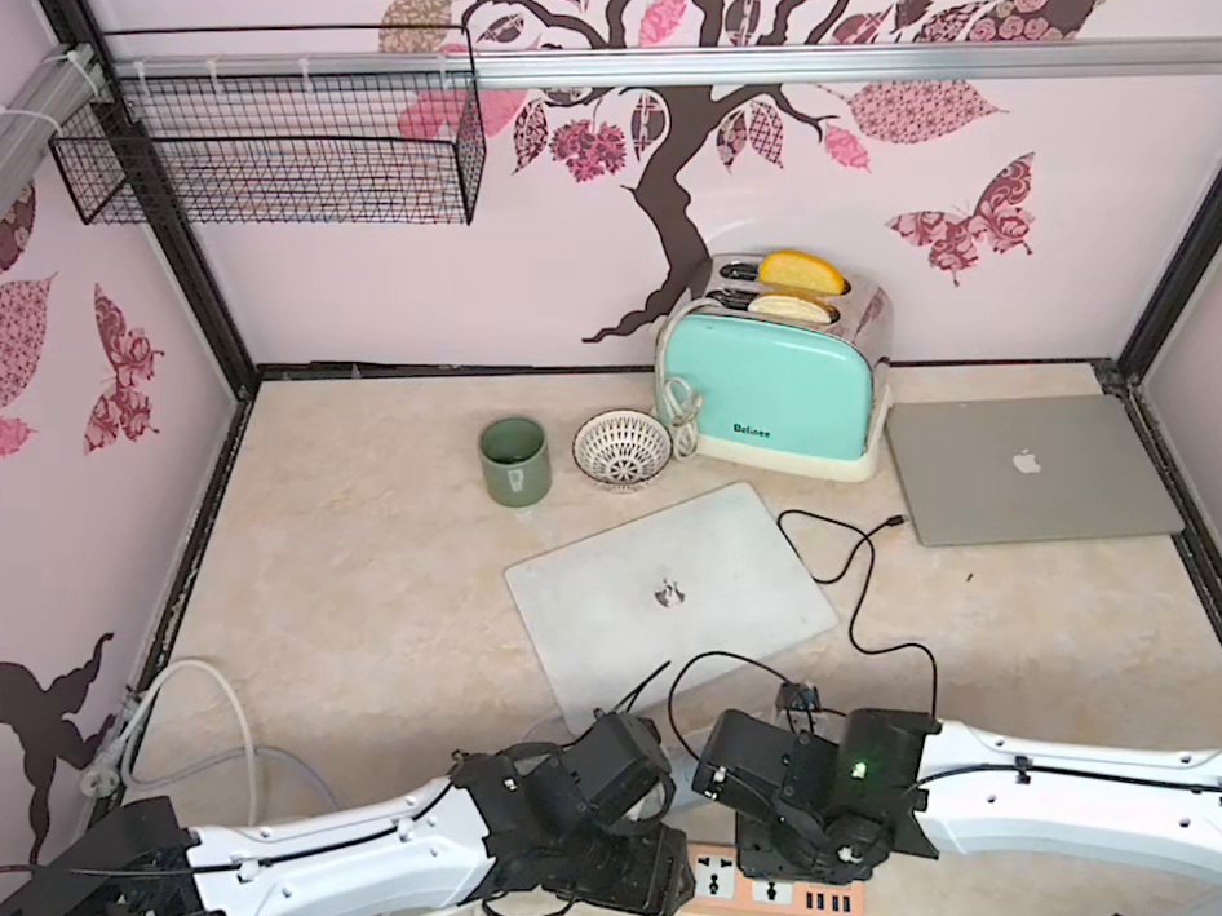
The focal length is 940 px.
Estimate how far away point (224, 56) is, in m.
0.94
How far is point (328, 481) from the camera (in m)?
1.13
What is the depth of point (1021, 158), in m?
1.06
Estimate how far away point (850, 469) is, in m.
1.07
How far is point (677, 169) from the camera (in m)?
1.07
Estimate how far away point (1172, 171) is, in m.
1.08
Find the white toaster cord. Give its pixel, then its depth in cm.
(682, 410), 104.5 cm
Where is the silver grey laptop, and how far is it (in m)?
(970, 472), 1.115 m
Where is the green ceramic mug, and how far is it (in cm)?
(516, 451), 108.5 cm
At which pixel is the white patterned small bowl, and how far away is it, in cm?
(620, 448), 113.2 cm
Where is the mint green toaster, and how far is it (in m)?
(786, 377), 1.022 m
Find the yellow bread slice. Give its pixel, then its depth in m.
(779, 270), 1.067 m
